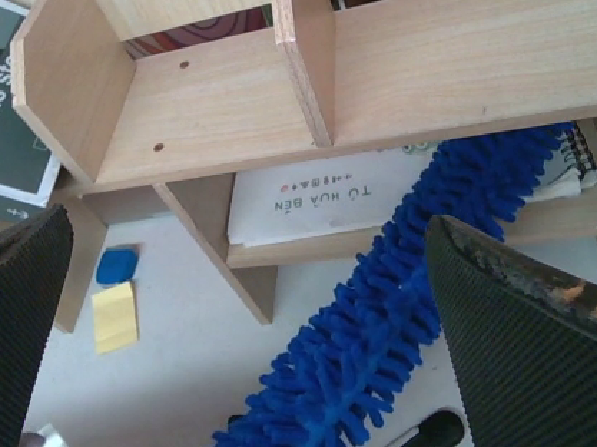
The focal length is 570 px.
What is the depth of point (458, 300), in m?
0.127
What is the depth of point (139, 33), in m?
0.487
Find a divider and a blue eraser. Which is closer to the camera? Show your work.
Divider: pixel (304, 16), depth ≈ 33.5 cm
Blue eraser: pixel (116, 267), depth ≈ 68.9 cm
Compare the depths: 33.5 < 68.9
Answer: divider
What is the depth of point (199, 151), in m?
0.411
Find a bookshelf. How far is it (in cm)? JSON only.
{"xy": [584, 37], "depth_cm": 34.8}
